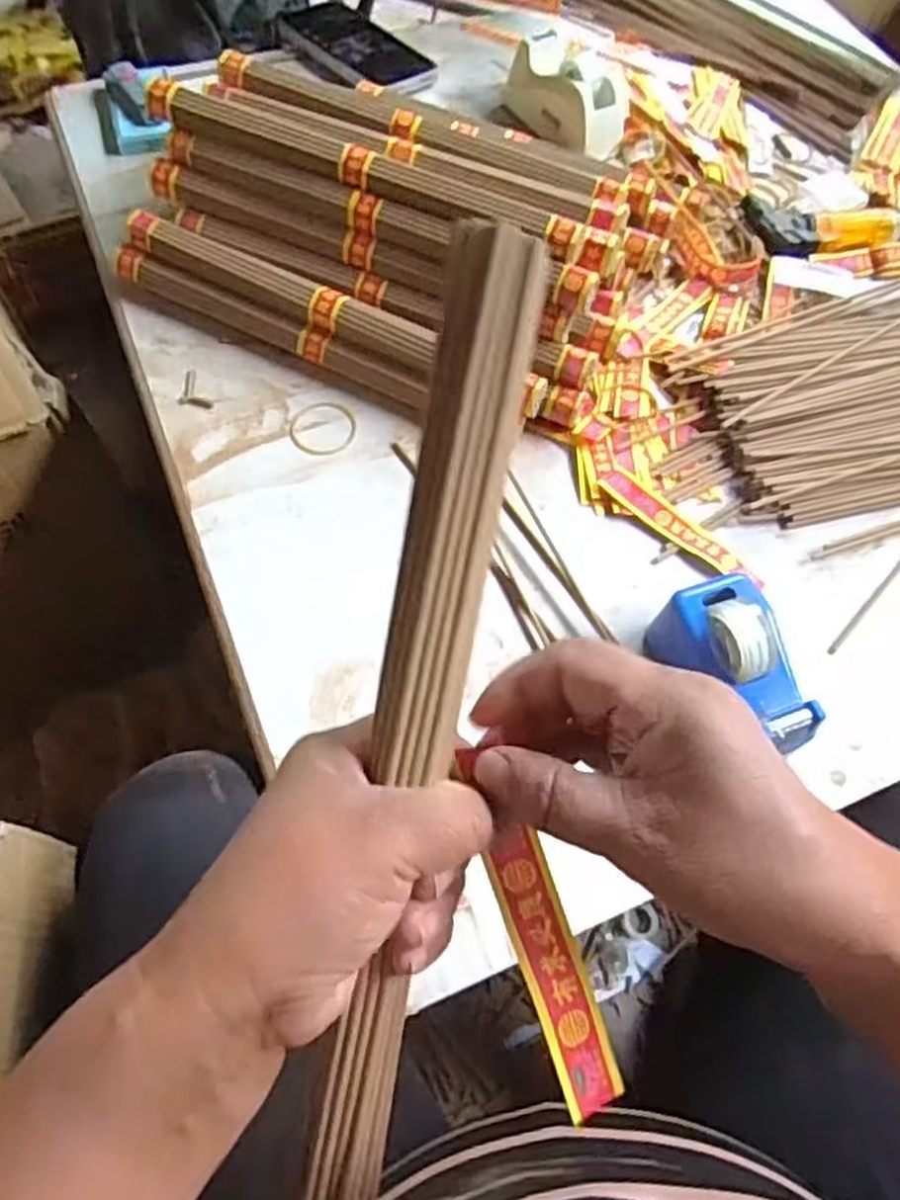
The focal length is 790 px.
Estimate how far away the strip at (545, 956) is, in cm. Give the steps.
Opposite edges: (508, 829), (602, 1108)
Real size ~ 9.5 cm
Size in pixels = sqrt((602 - 508)**2 + (1108 - 829)**2) = 294 px
Depth = focal length * real size / size in pixels = 790 * 9.5 / 294 = 25.5 cm
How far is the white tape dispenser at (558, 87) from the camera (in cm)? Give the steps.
Opposite edges: (510, 67), (627, 119)
Real size ~ 11.0 cm
Size in pixels = sqrt((627 - 510)**2 + (119 - 67)**2) = 128 px
Depth = focal length * real size / size in pixels = 790 * 11.0 / 128 = 67.9 cm
